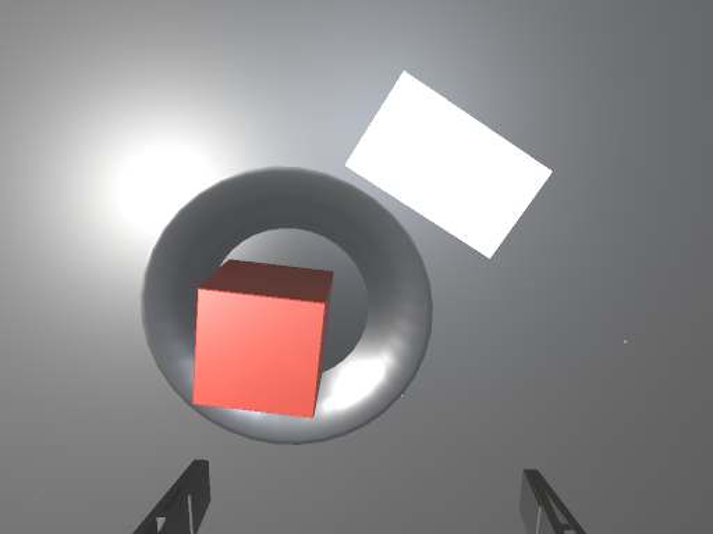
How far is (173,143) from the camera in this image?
312mm

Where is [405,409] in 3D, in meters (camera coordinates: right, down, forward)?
(0.031, 0.089, 0.348)

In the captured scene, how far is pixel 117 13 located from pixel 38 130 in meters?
0.079

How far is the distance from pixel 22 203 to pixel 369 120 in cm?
20.5

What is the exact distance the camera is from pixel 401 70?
30.0 centimetres

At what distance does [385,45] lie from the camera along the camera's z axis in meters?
0.297

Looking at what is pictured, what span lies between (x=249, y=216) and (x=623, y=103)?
0.212 meters

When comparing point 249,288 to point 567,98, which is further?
point 567,98

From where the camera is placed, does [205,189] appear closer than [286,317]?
No

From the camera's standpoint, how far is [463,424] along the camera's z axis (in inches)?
13.77

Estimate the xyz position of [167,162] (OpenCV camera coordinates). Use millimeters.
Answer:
(-106, -59, 314)

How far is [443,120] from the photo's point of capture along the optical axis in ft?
0.859

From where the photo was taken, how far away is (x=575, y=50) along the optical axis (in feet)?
0.970

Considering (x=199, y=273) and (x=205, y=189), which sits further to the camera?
(x=199, y=273)

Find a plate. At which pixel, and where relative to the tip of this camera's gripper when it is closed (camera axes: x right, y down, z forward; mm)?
(302, 237), offset (-33, -83, 150)

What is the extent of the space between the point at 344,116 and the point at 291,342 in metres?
0.127

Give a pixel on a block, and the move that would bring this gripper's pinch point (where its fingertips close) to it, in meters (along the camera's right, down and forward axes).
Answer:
(262, 338), offset (-0.047, -0.032, 0.099)

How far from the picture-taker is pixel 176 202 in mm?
320

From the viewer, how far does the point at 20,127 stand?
0.312 m
